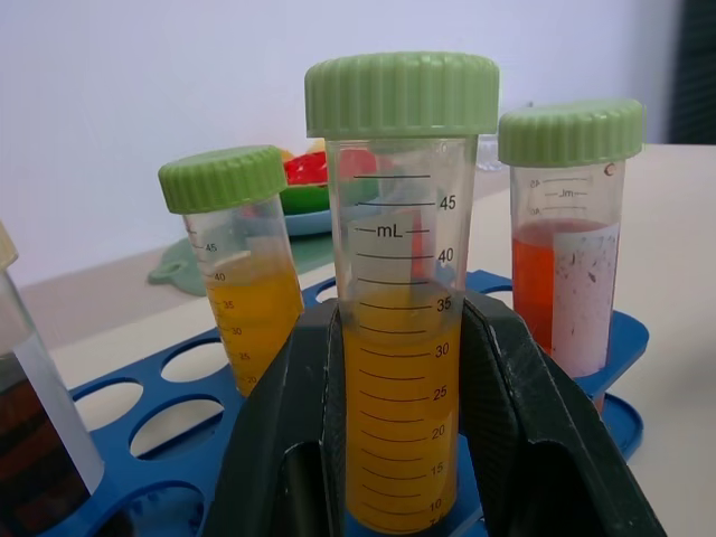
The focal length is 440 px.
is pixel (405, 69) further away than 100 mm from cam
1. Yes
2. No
2. No

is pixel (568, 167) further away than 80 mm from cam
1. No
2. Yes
2. Yes

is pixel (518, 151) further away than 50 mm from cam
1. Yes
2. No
1. Yes

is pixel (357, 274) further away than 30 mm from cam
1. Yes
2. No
1. Yes

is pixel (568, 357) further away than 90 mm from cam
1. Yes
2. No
1. Yes

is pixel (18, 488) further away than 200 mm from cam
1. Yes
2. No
2. No

